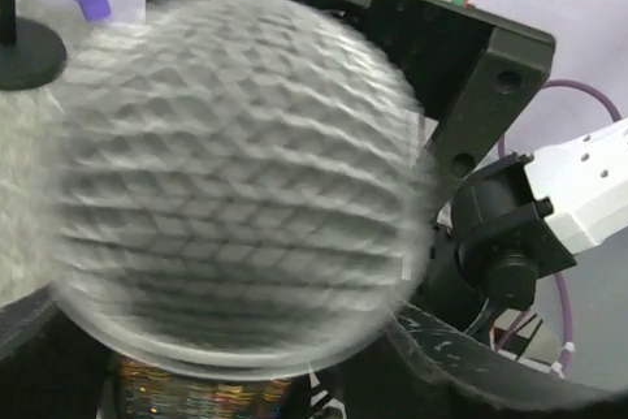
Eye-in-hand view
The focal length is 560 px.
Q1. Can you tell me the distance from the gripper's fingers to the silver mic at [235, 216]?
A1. 7.6 centimetres

